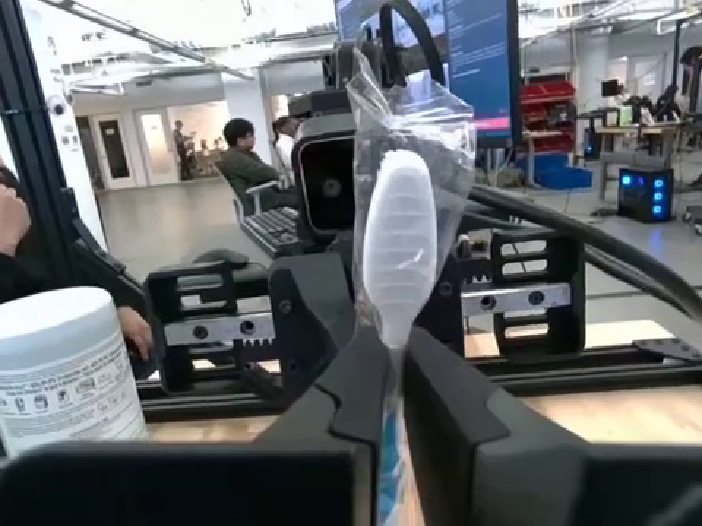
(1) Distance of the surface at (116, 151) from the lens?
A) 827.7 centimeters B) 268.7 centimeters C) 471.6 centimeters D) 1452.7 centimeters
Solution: C)
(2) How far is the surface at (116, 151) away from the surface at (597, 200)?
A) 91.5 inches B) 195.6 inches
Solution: B)
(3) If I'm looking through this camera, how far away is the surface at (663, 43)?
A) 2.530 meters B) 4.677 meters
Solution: B)
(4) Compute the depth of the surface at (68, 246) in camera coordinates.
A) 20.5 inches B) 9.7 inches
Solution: A)
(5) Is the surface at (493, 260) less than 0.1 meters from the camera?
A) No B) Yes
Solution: A)
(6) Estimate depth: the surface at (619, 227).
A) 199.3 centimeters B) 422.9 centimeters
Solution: B)
